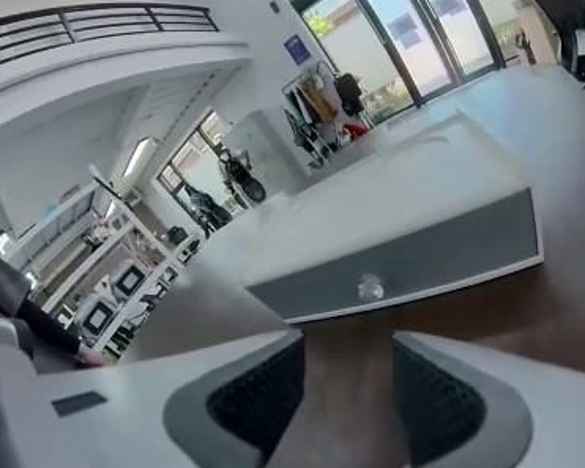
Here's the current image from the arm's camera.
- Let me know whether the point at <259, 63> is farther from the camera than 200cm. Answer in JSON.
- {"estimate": true}
